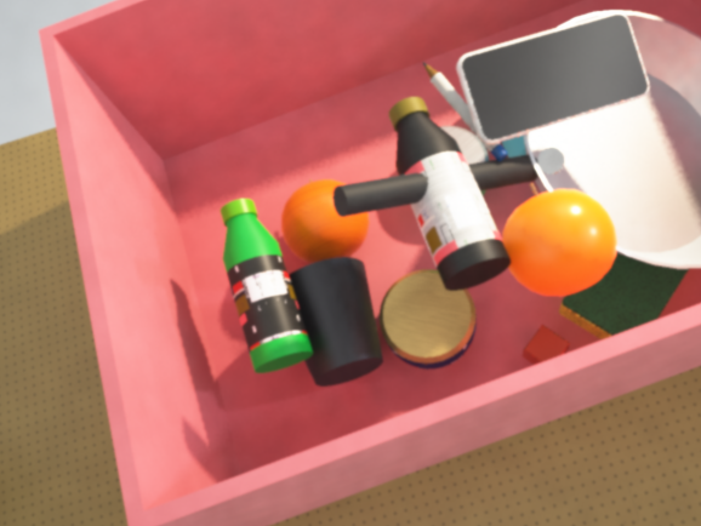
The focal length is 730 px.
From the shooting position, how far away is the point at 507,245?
0.515m

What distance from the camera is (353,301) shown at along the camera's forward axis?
61.6cm

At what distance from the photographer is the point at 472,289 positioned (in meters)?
0.676

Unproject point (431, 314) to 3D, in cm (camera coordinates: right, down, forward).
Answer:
(7.1, 4.5, 63.8)

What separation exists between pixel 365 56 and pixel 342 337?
0.301 metres

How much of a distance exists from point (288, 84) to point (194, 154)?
0.131m

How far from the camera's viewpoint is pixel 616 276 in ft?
2.040

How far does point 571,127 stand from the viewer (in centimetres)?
63.1

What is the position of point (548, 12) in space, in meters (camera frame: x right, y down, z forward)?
(0.211, -0.266, 0.762)

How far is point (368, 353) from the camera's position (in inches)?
23.82

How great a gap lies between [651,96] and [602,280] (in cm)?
18.3

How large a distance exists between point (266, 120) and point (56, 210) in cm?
24.7

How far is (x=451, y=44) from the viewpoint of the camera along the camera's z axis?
0.758 m

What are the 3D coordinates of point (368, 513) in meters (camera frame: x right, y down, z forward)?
(0.015, 0.213, 0.629)

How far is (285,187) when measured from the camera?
2.449 ft

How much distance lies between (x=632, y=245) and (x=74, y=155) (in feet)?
1.472

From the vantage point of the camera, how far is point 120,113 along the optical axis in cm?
69.2
